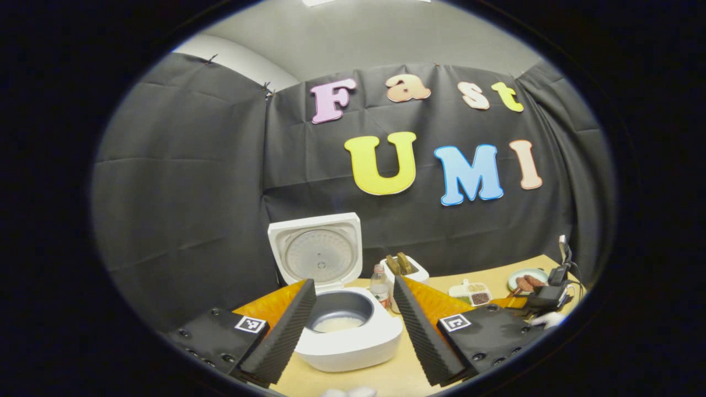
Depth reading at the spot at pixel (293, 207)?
95 centimetres.

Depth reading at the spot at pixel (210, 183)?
62 centimetres.

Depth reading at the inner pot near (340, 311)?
48 centimetres.

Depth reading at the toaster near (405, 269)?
58 centimetres.

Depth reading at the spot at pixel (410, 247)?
82 centimetres.

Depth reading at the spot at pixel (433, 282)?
67 centimetres.

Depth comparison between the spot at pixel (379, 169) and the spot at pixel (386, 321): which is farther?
The spot at pixel (379, 169).

